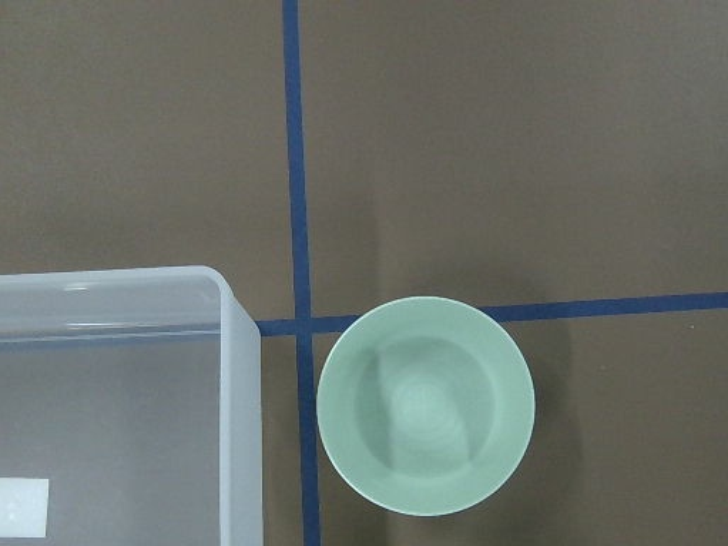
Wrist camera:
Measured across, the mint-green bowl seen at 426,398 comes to 11.9 cm.
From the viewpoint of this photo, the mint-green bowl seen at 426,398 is 40.5 cm away.
